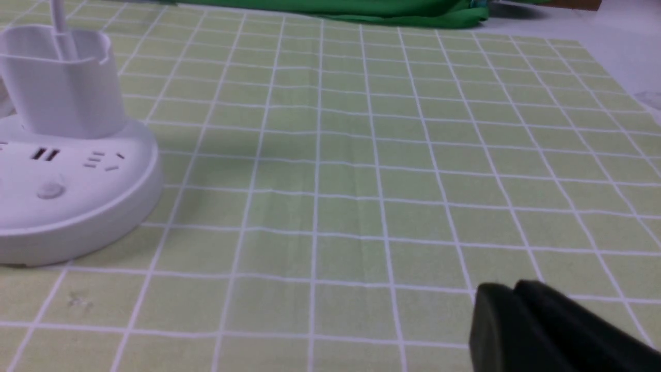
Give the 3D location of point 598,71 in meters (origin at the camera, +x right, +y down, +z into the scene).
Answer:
(0.309, -0.147, 0.563)

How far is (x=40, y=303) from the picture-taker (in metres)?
0.257

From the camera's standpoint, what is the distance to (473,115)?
45.9 cm

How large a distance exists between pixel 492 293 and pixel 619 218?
31.6 cm

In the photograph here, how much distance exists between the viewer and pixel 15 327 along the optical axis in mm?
245

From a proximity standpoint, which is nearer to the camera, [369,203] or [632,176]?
[369,203]

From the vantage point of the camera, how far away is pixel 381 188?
36.2cm

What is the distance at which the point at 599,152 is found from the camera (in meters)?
0.429

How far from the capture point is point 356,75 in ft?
1.637

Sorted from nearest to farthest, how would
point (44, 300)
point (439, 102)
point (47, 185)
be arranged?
point (44, 300) → point (47, 185) → point (439, 102)

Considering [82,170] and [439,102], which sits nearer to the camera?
[82,170]

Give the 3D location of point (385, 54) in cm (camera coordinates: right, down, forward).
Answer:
(5.3, -16.3, 54.5)

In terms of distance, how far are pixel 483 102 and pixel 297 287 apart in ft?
0.994

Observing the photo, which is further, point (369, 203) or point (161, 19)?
point (161, 19)

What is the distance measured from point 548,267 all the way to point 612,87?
1.072ft

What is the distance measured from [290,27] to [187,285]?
0.397 meters

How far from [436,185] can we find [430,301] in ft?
0.375

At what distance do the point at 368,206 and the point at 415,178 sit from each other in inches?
2.17

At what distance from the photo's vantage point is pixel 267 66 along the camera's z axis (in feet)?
1.621

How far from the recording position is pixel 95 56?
0.999 ft

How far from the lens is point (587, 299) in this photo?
29.8 centimetres

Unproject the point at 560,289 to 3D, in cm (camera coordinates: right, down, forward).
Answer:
(14.1, 6.1, 30.2)

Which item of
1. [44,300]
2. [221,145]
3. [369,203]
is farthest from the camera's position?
[221,145]
